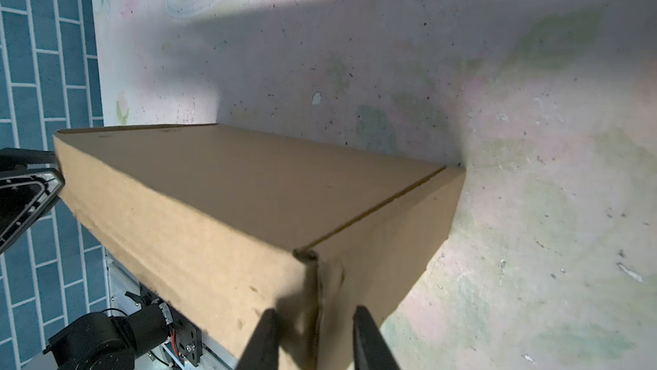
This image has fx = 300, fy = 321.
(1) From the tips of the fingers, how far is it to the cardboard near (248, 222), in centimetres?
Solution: From the end effector fingertips to the cardboard near (248, 222) it is 3.6 cm.
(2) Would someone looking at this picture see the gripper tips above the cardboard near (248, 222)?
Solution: No.
